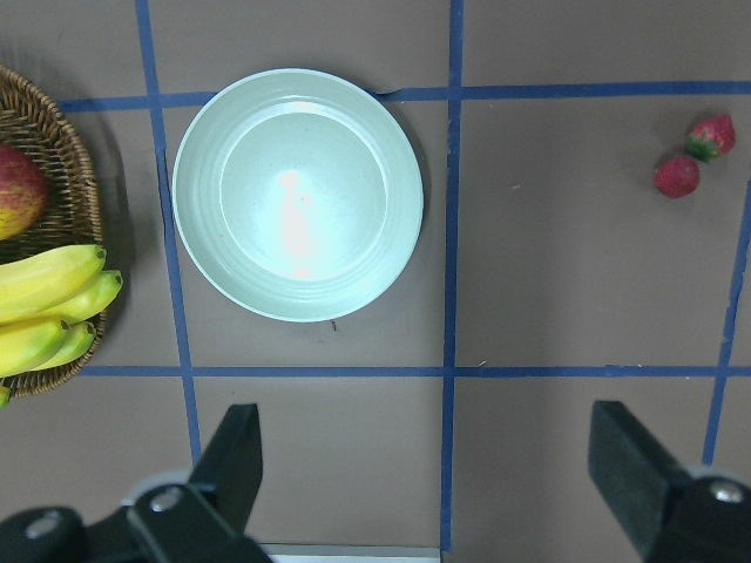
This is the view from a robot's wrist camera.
Input: In this image, is the plate at <298, 187> less than 0.73 meters from the tips of the fingers?
Output: Yes.
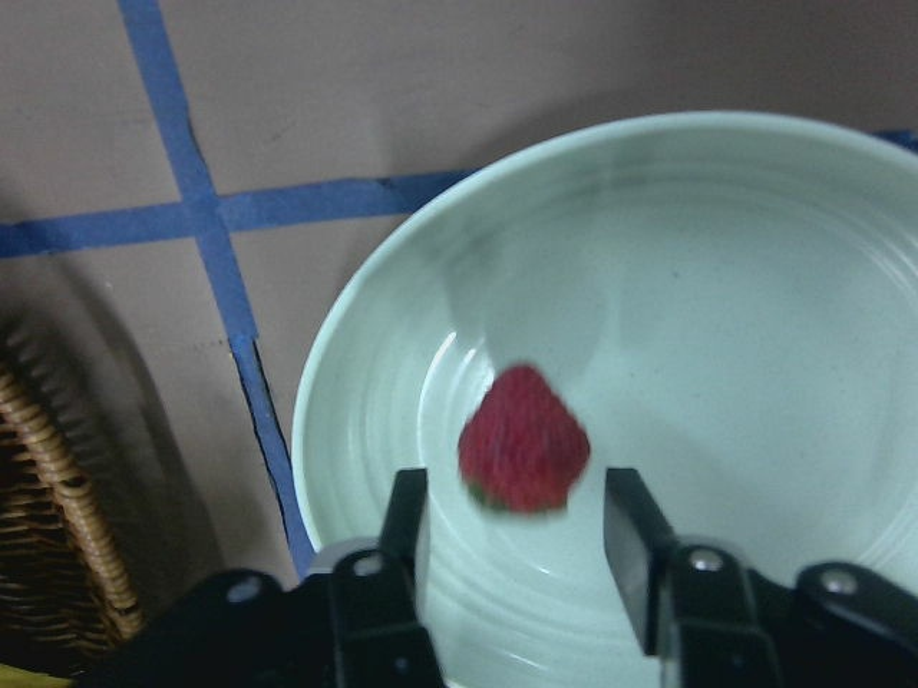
Input: In this image, is the plate at <699, 271> less than 0.13 meters from the tips of the fingers?
Output: Yes.
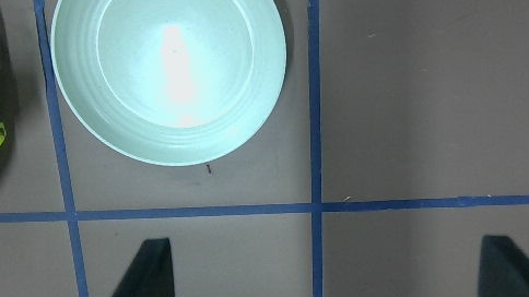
Input: In this image, is the plate at <168, 54> less than 0.5 meters from the tips of the fingers?
Output: Yes.
